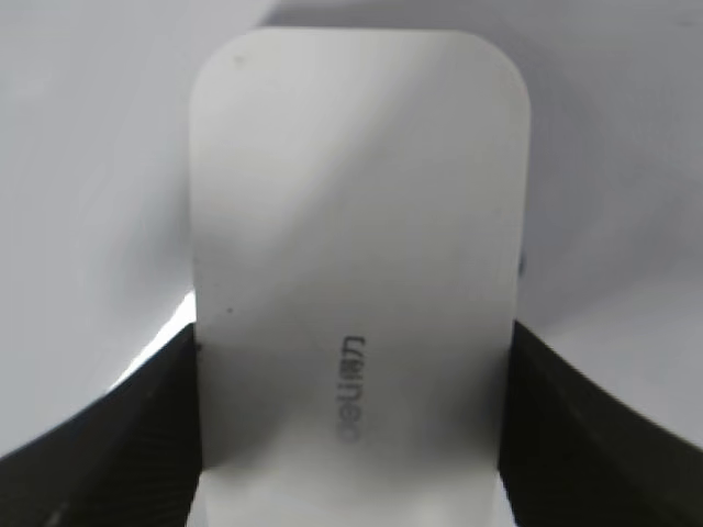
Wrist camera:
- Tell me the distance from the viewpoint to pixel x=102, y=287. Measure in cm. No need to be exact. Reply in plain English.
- The distance from the camera to pixel x=102, y=287 is 14 cm.
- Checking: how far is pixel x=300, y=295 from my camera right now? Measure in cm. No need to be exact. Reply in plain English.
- Pixel x=300, y=295 has a depth from the camera of 11 cm.
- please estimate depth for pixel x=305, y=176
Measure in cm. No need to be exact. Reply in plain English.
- Pixel x=305, y=176 is at a depth of 10 cm.
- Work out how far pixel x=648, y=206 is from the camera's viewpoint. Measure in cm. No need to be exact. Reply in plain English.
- The estimated depth of pixel x=648, y=206 from the camera is 13 cm.
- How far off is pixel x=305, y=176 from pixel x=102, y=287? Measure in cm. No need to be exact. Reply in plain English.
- The Euclidean distance from pixel x=102, y=287 to pixel x=305, y=176 measures 7 cm.
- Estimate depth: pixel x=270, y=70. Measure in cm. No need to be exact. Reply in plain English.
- The picture puts pixel x=270, y=70 at a depth of 10 cm.
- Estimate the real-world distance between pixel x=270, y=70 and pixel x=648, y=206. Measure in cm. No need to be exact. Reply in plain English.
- The direct distance between pixel x=270, y=70 and pixel x=648, y=206 works out to 9 cm.
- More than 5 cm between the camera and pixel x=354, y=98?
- yes
